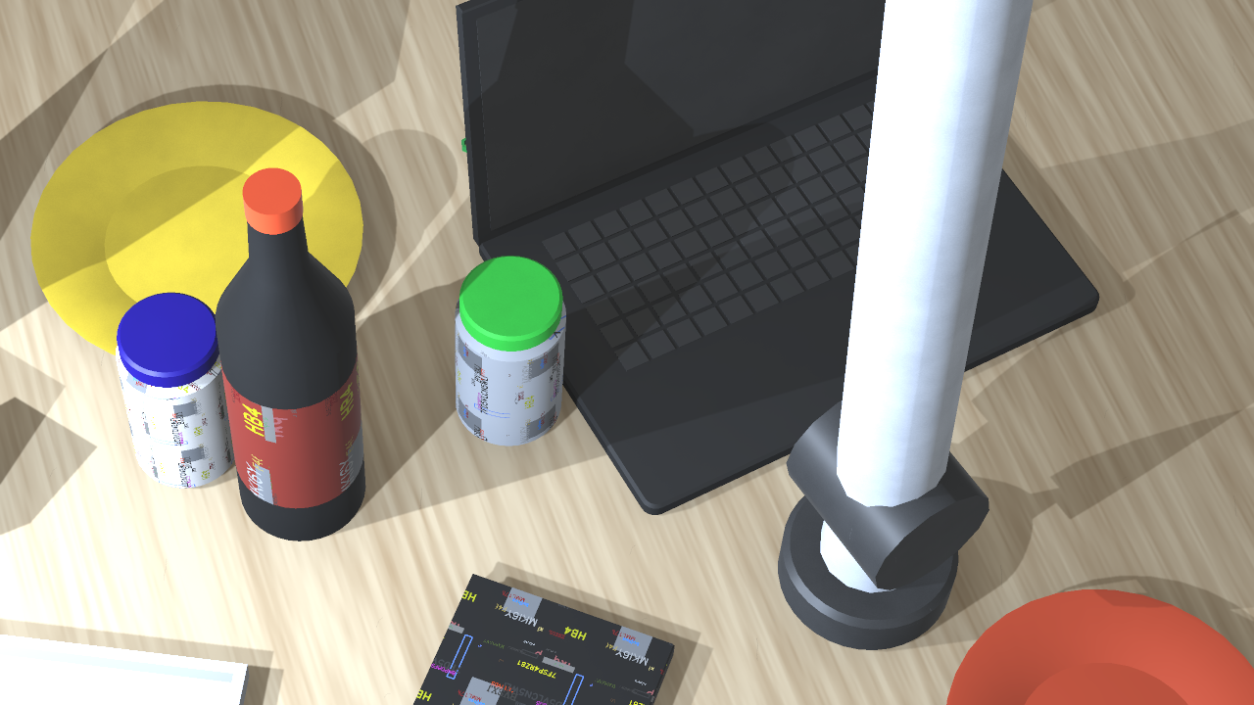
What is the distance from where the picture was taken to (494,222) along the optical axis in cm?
168.6

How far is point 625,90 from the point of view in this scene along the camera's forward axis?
1.66 meters

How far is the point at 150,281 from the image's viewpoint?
1.68 metres

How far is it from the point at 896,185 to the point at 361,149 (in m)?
0.62

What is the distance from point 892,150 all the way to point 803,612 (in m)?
0.45

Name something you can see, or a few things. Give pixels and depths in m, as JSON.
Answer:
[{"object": "bottle", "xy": [290, 373], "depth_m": 1.429}, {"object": "jar", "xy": [509, 351], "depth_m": 1.536}]

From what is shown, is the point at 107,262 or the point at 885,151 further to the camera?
the point at 107,262

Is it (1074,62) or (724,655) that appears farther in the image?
(1074,62)

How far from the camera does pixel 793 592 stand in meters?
1.56

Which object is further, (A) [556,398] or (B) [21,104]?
(B) [21,104]

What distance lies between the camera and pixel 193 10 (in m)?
1.80

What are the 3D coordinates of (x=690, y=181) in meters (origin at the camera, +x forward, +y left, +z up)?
(1.729, -0.041, 0.112)

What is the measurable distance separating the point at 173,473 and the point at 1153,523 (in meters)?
0.59

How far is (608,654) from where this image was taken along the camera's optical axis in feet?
5.05

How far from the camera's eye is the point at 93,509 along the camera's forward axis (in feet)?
5.21

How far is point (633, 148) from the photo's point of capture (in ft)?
5.59

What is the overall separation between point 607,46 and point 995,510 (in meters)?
0.37

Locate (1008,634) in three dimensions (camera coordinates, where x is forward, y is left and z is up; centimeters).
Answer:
(155.8, -22.5, -16.6)
